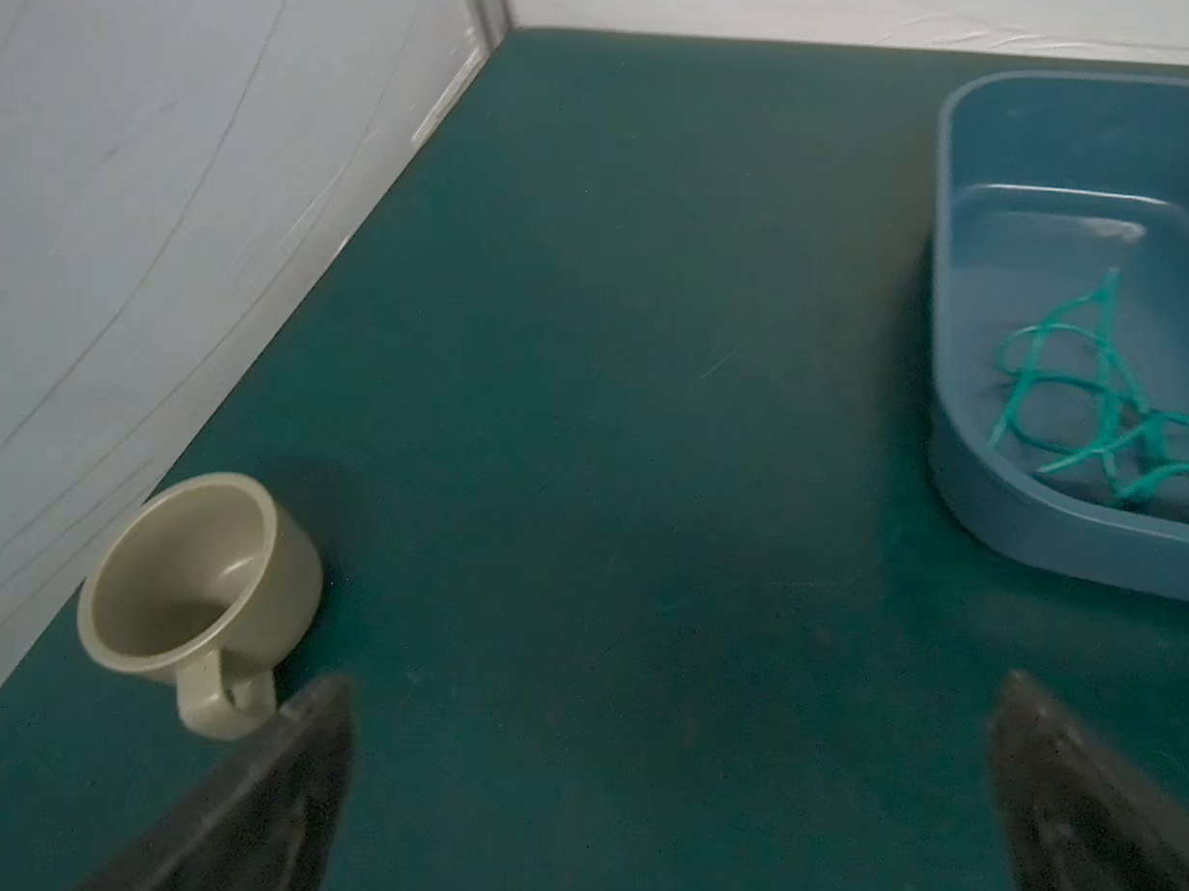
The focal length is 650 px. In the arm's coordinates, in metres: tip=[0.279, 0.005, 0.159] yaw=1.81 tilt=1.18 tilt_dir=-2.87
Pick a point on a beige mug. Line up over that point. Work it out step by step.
Beige mug: at (195, 584)
Spot straight below the gripper: (699, 846)
Gap right in the image ≈ -0.201 m
Gap up in the image ≈ 0.085 m
Image right, in the arm's axes = (cos(yaw), sin(yaw)) = (cos(1.81), sin(1.81)) = (-0.237, 0.972)
Image up, in the arm's axes = (-sin(yaw), cos(yaw)) = (-0.972, -0.237)
Move = gap right * image right + gap up * image up = -0.201 * (-0.237, 0.972) + 0.085 * (-0.972, -0.237) = (-0.035, -0.216) m
Target = tip + move = (0.279, 0.005) + (-0.035, -0.216) = (0.244, -0.211) m
Distance to move = sqrt((-0.035)^2 + (-0.216)^2) = 0.219 m
Lined up before the move (within 0.02 m)? 0.219 >= 0.02, so no
